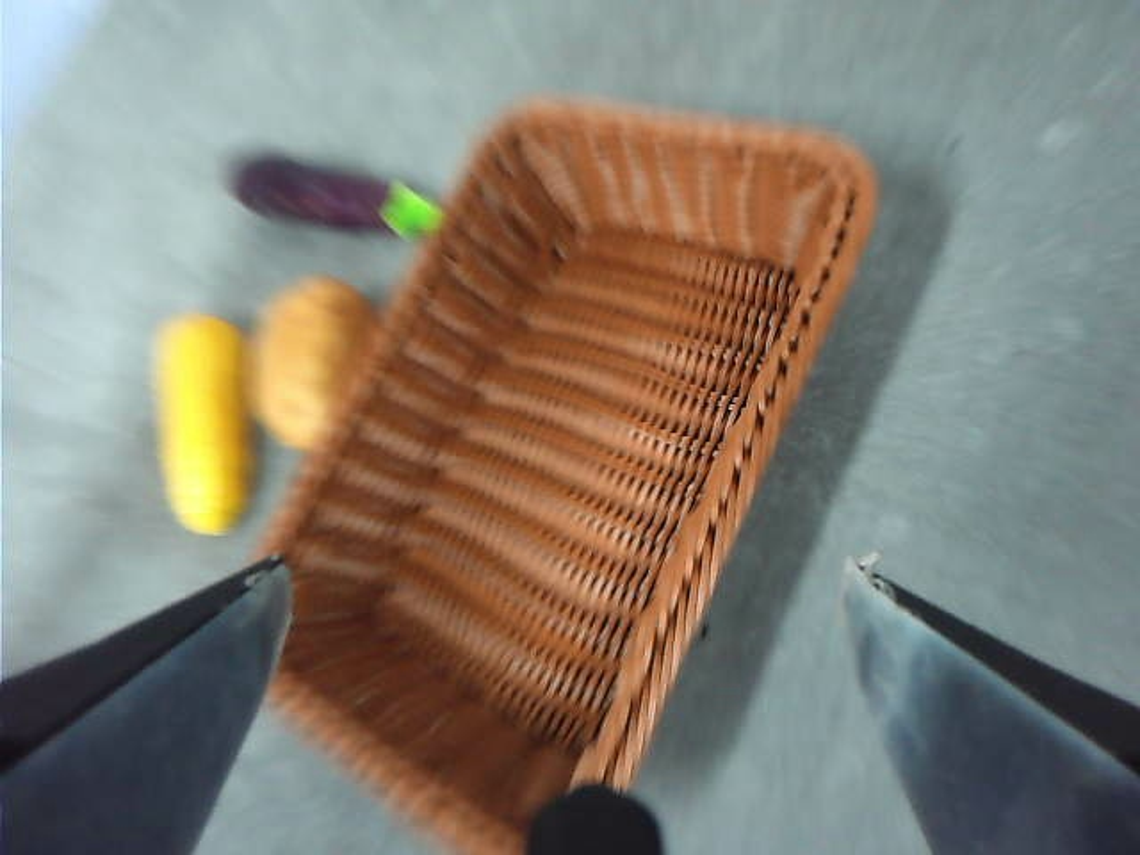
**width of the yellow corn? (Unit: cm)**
4.6

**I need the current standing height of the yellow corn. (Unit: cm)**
4.0

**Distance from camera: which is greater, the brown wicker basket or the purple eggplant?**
purple eggplant

